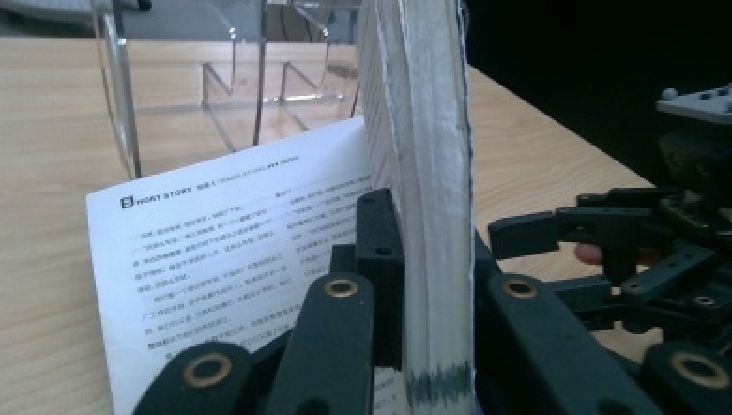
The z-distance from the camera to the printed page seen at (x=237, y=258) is 187 millimetres.
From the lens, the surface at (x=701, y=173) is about 183 millimetres away.
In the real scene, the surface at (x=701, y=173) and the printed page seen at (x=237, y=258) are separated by 214 millimetres, point to point.
